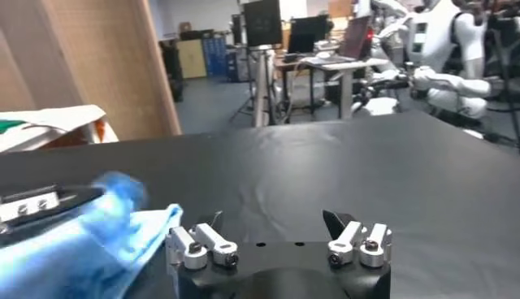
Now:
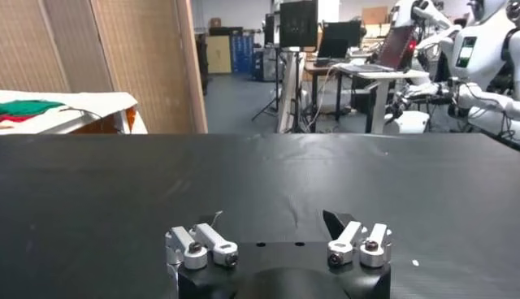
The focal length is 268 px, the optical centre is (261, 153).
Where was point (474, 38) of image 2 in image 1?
[425, 24]
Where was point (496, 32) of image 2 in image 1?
[443, 17]
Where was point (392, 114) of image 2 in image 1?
[360, 103]
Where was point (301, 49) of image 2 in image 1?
[269, 47]
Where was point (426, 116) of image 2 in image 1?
[395, 101]
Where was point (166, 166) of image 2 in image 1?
[127, 170]
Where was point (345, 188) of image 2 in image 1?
[290, 172]
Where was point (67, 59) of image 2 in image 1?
[30, 76]
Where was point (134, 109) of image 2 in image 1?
[103, 120]
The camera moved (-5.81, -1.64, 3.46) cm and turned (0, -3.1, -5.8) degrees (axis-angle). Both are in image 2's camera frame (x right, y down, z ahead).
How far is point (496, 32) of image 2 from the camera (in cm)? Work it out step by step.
Match in image 1: (443, 17)
Lens distortion: small
Without the rotation = (443, 17) rotated by (0, 3.1, 5.8) degrees = (479, 32)
Shift in x = 479 - 496 = -17 px
Pixels from centre = 479 - 261 = 218 px
Depth = (focal length * move right - pixels from centre * move ahead) / shift = (268 * (-5.81) - 218 * 3.46) / (-17) = (-1557.08 - 754.28) / (-17) = -2311.36 / (-17) = 136.0 cm
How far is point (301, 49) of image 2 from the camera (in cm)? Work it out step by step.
Match in image 1: (269, 47)
Lens distortion: small
Without the rotation = (269, 47) rotated by (0, 3.1, 5.8) degrees = (294, 49)
Shift in x = 294 - 301 = -7 px, too small to triangulate
Depth: about 218.3 cm
